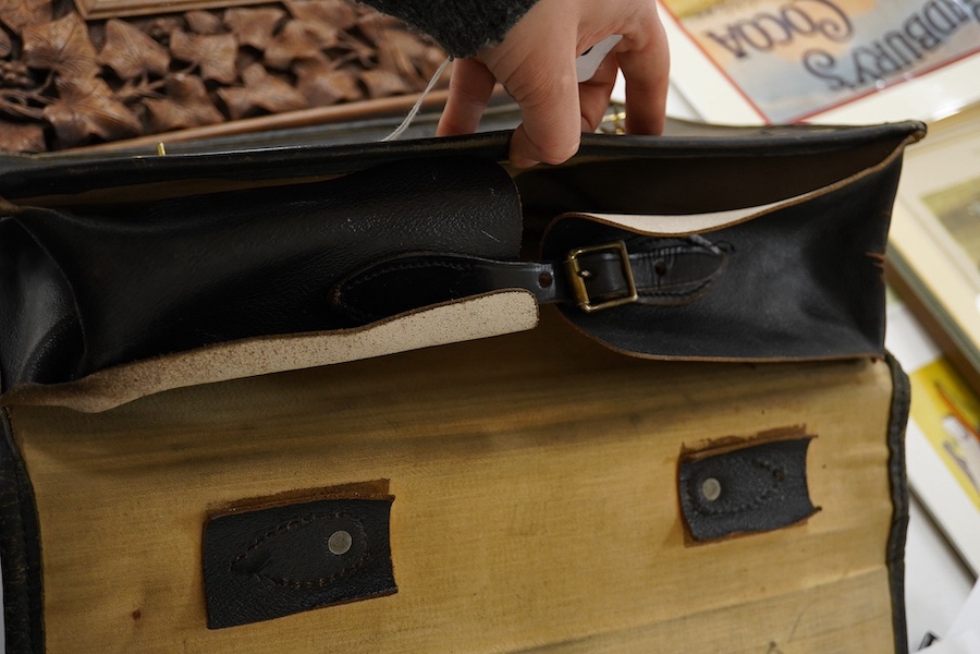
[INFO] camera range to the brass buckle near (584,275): 50.3 cm
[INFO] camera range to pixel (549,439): 52.6 cm
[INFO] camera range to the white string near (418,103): 51.8 cm
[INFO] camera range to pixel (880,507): 60.7 cm
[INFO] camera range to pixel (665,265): 53.2 cm
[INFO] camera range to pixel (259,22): 67.5 cm
